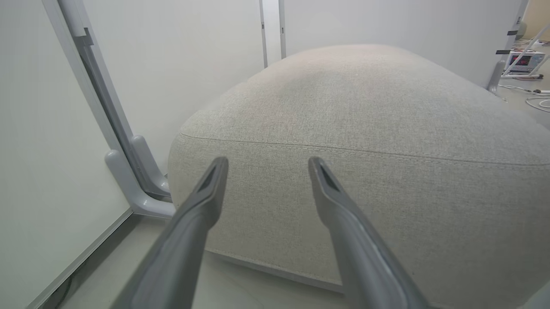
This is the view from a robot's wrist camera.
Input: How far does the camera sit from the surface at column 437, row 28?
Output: 107.5 centimeters or so.
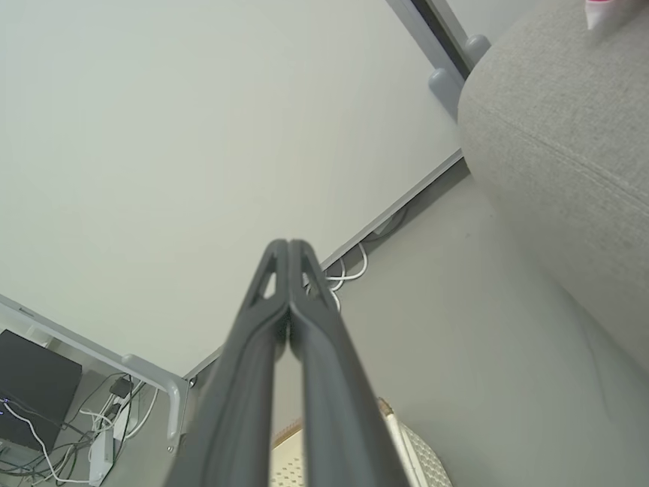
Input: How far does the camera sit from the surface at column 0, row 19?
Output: 48.8 centimeters or so.
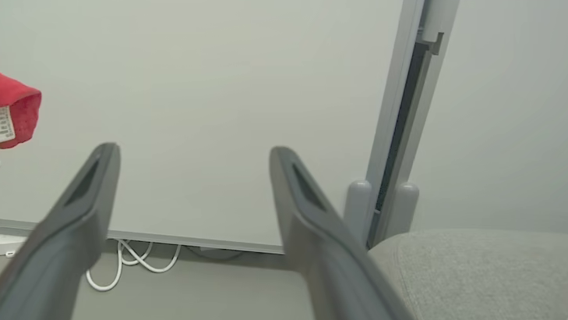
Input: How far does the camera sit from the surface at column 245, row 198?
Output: 73.4 centimeters or so.
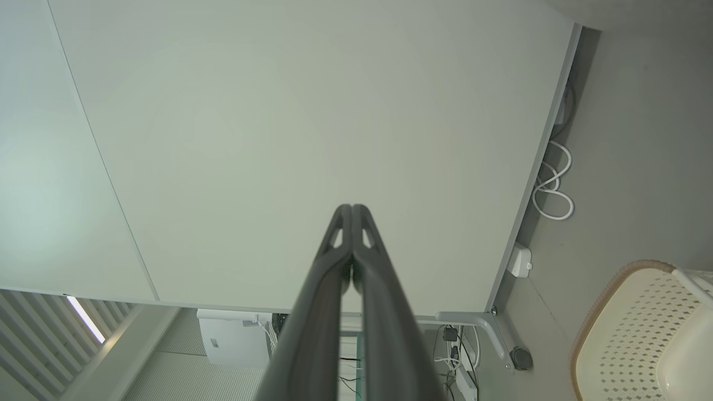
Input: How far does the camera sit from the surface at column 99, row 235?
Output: 84.9 centimeters or so.
